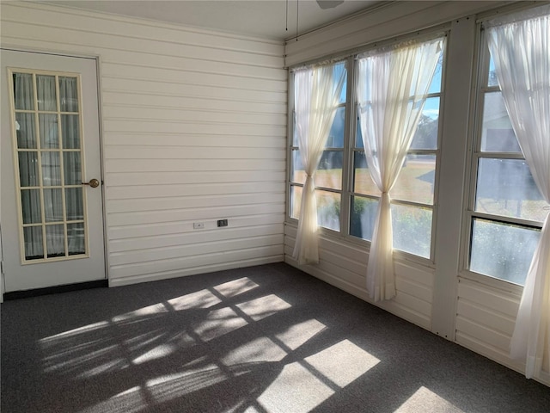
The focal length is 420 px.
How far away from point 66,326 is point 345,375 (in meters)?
2.36

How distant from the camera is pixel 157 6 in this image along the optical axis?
3.99 meters

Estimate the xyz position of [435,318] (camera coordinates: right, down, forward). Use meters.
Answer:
(1.34, 0.94, 3.47)

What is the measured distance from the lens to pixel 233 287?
14.9 feet

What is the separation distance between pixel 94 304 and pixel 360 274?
2.64 metres

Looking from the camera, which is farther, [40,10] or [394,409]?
[40,10]

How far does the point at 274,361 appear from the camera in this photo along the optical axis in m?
3.00

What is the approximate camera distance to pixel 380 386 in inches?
107

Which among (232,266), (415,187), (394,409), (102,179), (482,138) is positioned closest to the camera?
(394,409)

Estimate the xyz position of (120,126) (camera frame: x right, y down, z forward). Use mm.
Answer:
(-1622, -845, 4379)

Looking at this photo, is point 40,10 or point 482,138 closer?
point 482,138

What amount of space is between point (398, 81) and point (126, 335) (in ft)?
10.3

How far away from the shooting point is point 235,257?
17.2 ft

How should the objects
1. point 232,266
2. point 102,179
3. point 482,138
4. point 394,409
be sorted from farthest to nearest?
1. point 232,266
2. point 102,179
3. point 482,138
4. point 394,409

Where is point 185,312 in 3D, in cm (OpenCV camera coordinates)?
(-83, 98, 386)

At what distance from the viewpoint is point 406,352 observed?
317 centimetres

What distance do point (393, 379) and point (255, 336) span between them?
1128mm

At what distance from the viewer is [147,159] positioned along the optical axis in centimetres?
455

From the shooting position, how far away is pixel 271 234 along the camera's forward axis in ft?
18.0

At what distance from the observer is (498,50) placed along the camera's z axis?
2.88 m

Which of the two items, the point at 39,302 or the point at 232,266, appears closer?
the point at 39,302

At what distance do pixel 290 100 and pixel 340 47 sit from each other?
1139mm

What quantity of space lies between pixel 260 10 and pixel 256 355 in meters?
3.16
